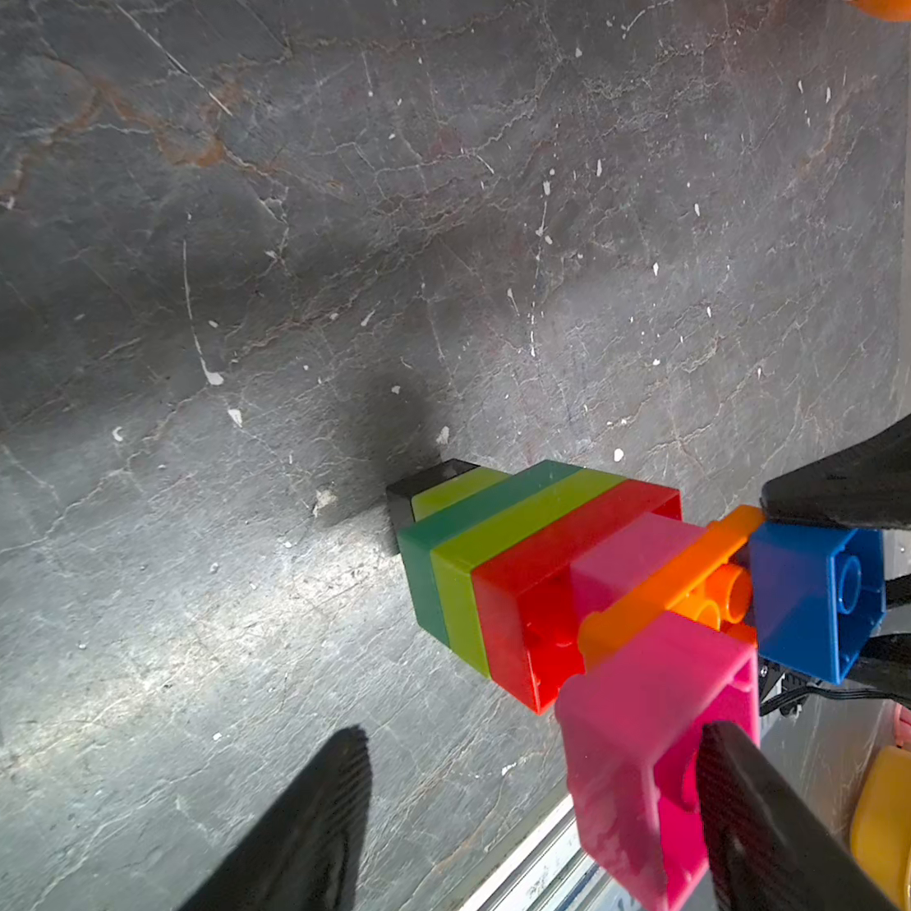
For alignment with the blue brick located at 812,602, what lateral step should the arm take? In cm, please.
Right by 6.1 centimetres
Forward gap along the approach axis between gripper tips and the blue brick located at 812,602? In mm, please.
32 millimetres
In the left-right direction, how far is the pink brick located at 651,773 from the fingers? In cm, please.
Right by 1.7 centimetres
